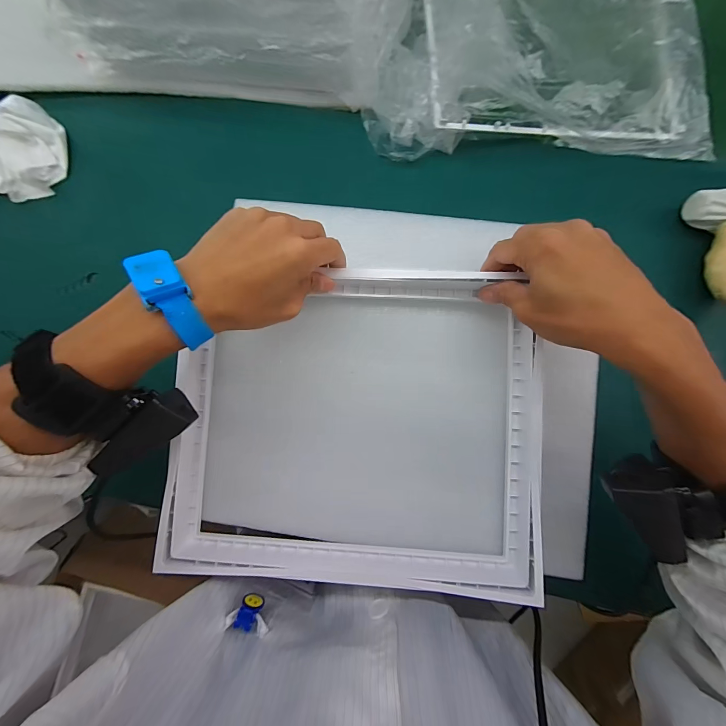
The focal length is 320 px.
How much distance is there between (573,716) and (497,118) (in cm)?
48.5

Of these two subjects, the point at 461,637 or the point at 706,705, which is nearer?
the point at 706,705

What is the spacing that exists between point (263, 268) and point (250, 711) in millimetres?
276

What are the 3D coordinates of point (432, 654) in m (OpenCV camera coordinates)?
(0.052, 0.217, 0.239)

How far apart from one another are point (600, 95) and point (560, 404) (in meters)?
0.302

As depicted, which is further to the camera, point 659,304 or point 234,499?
point 234,499

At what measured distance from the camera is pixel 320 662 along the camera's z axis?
0.226 meters

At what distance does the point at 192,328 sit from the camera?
0.207 metres

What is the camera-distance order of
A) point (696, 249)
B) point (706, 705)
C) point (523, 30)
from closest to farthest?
point (706, 705)
point (523, 30)
point (696, 249)

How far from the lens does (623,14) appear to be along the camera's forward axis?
31.3 centimetres

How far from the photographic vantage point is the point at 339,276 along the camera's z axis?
11.57 inches

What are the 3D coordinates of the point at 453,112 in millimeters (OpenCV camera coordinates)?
(88, -244, 313)

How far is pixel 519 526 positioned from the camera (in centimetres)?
28.5

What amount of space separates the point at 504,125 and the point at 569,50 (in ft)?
0.272

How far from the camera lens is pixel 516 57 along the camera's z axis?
0.913ft

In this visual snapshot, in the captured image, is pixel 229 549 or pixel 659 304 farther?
pixel 229 549

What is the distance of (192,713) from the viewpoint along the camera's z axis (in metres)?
0.199

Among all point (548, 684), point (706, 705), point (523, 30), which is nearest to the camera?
point (706, 705)

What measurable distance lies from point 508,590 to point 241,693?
0.684ft

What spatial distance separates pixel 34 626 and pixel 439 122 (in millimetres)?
479

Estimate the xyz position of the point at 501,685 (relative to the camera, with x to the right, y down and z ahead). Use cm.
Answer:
(11.3, 26.2, 26.1)

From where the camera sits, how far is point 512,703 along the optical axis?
9.74 inches

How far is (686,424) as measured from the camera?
189mm
